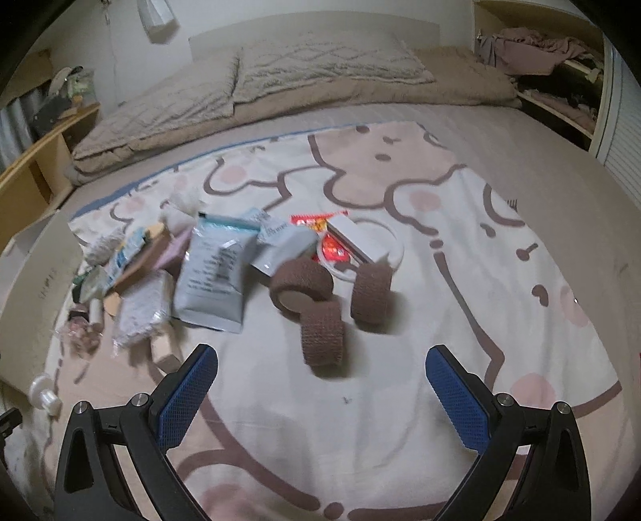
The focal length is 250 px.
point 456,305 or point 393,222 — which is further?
point 393,222

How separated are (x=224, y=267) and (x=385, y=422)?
164mm

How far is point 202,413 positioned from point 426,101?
0.925 m

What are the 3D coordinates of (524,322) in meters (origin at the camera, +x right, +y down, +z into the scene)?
(0.167, 0.038, 0.153)

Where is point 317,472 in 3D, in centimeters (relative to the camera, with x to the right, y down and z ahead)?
(-0.4, 12.2, 11.8)

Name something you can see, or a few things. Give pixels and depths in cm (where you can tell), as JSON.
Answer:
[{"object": "red packet", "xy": [321, 225]}, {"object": "grey pouch", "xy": [214, 277], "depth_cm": 18.5}, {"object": "small white carton", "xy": [357, 239], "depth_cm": 21.3}]

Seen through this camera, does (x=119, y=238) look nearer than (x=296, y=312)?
No

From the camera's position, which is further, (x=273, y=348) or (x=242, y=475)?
(x=273, y=348)

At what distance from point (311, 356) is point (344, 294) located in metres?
0.069

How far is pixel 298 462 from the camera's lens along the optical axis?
123mm

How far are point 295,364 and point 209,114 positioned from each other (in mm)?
757

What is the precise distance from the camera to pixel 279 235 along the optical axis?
21.7cm

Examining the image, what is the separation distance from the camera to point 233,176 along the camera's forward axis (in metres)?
0.340

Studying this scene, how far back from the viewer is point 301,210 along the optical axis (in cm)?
27.7

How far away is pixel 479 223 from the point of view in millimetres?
228

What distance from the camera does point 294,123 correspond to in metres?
0.555

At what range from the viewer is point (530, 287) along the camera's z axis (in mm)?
166

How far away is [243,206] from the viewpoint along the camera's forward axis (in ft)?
0.977
